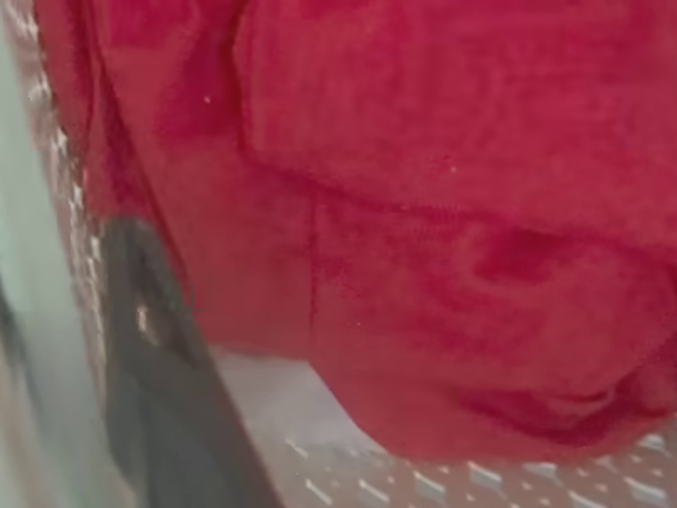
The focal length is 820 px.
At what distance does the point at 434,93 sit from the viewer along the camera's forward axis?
206 mm

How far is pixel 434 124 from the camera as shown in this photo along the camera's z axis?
0.208m

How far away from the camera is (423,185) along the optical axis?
21.6cm

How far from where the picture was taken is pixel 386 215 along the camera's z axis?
223 mm

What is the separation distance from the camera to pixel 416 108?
0.206 metres
